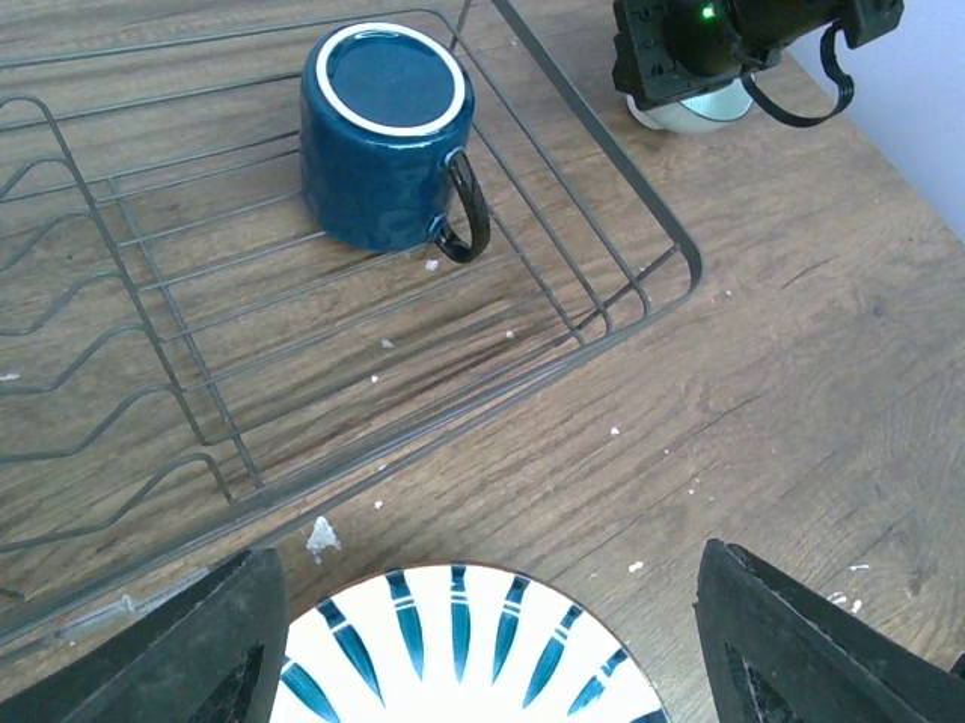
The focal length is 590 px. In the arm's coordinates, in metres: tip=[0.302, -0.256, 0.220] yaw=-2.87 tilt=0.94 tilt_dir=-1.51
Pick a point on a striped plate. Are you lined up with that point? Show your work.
Striped plate: at (460, 643)
Spot straight below the gripper: (378, 635)
Gap right in the image ≈ 0.034 m
Gap up in the image ≈ -0.003 m
Image right, in the arm's axes = (cos(yaw), sin(yaw)) = (cos(-2.87), sin(-2.87)) = (-0.963, -0.268)
Image up, in the arm's axes = (-sin(yaw), cos(yaw)) = (0.268, -0.963)
Move = gap right × image right + gap up × image up = 0.034 × (-0.963, -0.268) + (-0.003) × (0.268, -0.963) = (-0.034, -0.006) m
Target = tip + move = (0.302, -0.256) + (-0.034, -0.006) = (0.268, -0.262) m
Length of the move = √((-0.034)² + (-0.006)²) = 0.035 m
Lined up (within 0.02 m)? 0.035 ≥ 0.02, so no
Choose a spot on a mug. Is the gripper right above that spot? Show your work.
Mug: at (386, 97)
Spot straight below the gripper: (378, 635)
Gap right in the image ≈ -0.022 m
Gap up in the image ≈ 0.226 m
Image right, in the arm's axes = (cos(yaw), sin(yaw)) = (cos(-2.87), sin(-2.87)) = (-0.963, -0.268)
Image up, in the arm's axes = (-sin(yaw), cos(yaw)) = (0.268, -0.963)
Move = gap right × image right + gap up × image up = -0.022 × (-0.963, -0.268) + 0.226 × (0.268, -0.963) = (0.082, -0.212) m
Target = tip + move = (0.302, -0.256) + (0.082, -0.212) = (0.384, -0.468) m
Length of the move = √(0.082² + (-0.212)²) = 0.227 m
Lined up (within 0.02 m)? 0.227 ≥ 0.02, so no
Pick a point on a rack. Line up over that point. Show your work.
Rack: at (216, 368)
Spot straight below the gripper: (378, 635)
Gap right in the image ≈ -0.090 m
Gap up in the image ≈ 0.128 m
Image right, in the arm's axes = (cos(yaw), sin(yaw)) = (cos(-2.87), sin(-2.87)) = (-0.963, -0.268)
Image up, in the arm's axes = (-sin(yaw), cos(yaw)) = (0.268, -0.963)
Move = gap right × image right + gap up × image up = -0.090 × (-0.963, -0.268) + 0.128 × (0.268, -0.963) = (0.121, -0.099) m
Target = tip + move = (0.302, -0.256) + (0.121, -0.099) = (0.423, -0.355) m
Length of the move = √(0.121² + (-0.099)²) = 0.156 m
Lined up before moving (within 0.02 m)? 0.156 ≥ 0.02, so no
